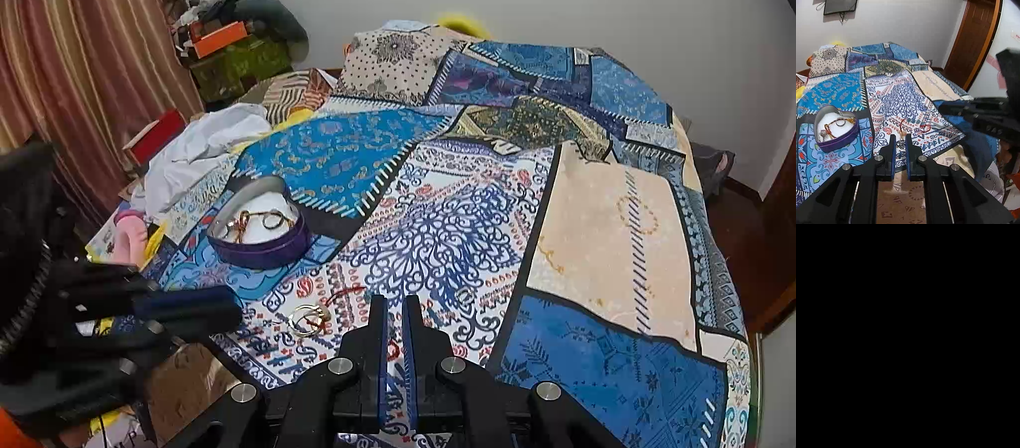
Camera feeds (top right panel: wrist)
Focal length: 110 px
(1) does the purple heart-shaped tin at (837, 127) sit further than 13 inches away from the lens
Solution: nope
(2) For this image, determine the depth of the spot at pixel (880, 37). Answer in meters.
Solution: about 1.185 meters
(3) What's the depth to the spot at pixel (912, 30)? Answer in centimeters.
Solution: about 129.1 centimeters
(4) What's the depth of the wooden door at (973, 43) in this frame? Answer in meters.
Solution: about 1.318 meters
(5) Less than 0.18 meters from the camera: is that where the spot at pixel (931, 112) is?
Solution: nope
